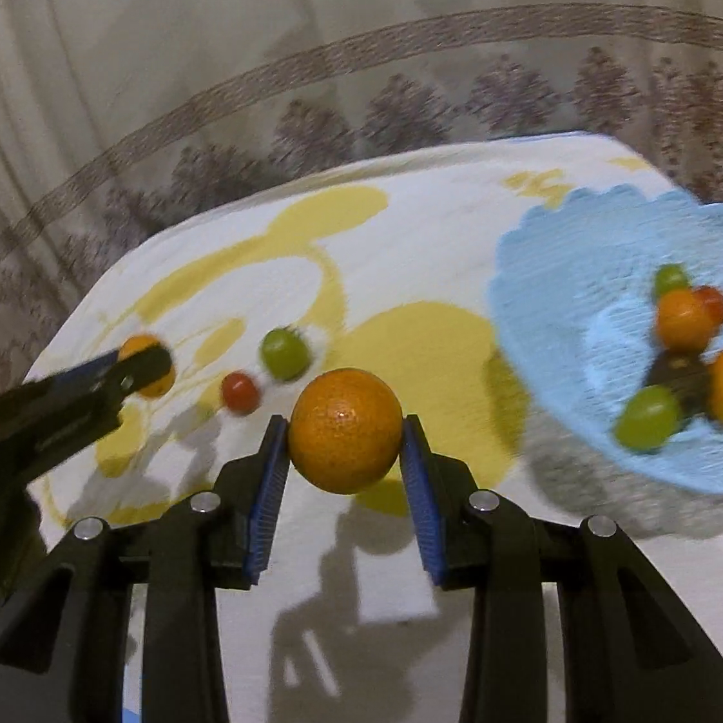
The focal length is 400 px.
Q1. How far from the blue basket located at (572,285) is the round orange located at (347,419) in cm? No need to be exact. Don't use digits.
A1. eighteen centimetres

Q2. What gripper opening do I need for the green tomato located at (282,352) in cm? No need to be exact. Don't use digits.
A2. three centimetres

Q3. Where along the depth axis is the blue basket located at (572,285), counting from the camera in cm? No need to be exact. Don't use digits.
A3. twenty-one centimetres

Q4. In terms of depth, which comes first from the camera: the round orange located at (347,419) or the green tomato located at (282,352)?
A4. the round orange

